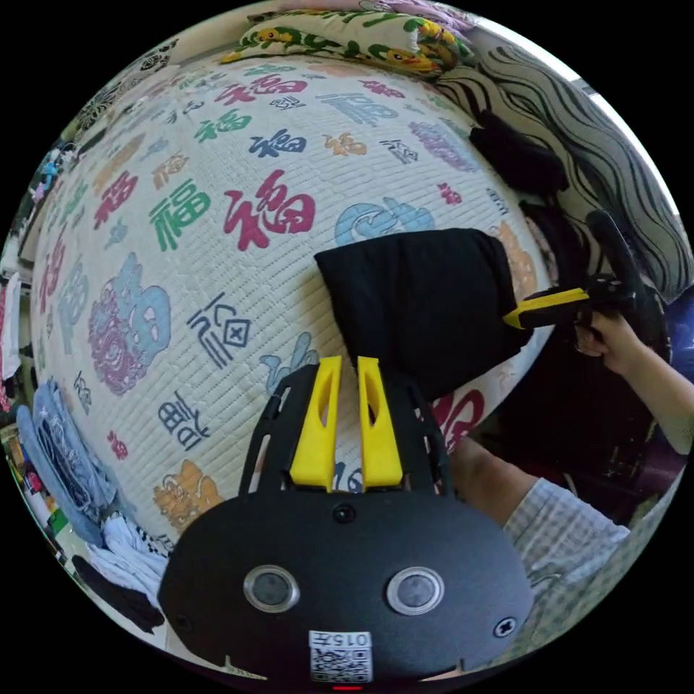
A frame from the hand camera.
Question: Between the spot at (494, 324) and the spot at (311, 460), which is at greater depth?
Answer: the spot at (494, 324)

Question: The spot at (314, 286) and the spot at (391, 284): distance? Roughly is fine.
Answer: about 8 cm

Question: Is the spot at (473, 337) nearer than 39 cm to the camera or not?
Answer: yes

